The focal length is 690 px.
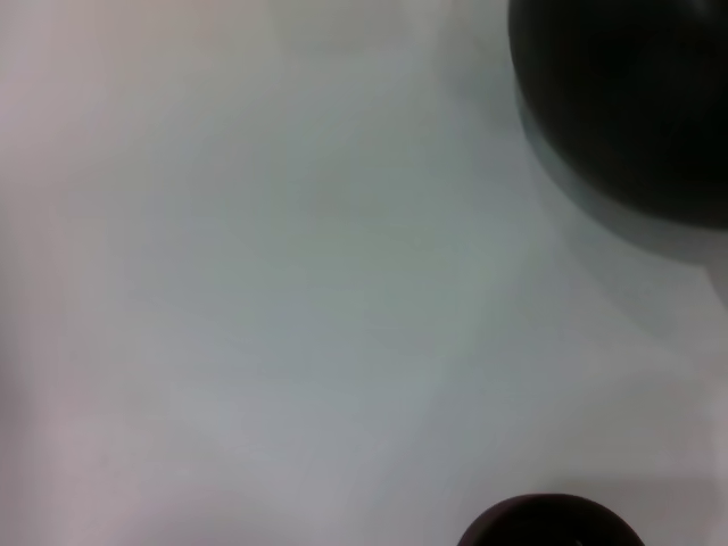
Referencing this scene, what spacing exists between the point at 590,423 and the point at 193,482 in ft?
0.403

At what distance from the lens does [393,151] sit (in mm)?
239

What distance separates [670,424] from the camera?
0.717 feet

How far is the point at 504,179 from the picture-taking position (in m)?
0.239

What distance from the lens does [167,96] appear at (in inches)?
9.42

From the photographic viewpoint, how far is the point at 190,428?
0.210 m

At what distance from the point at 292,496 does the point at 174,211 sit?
9.9cm

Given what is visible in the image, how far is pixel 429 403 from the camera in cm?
21.6

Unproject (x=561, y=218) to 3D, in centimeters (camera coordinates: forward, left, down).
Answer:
(23.6, -6.5, -1.9)

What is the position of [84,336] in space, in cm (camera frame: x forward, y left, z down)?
(21.5, 8.9, 1.9)

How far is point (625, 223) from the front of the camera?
236mm

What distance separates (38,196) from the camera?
227mm

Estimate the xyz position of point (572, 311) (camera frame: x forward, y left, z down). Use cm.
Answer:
(22.7, -6.6, 1.2)

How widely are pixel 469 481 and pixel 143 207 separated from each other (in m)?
0.136

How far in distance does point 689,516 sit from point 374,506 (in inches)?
3.77

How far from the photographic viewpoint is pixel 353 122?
0.241m

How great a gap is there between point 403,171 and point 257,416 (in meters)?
0.095

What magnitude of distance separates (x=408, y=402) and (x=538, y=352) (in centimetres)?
4.5
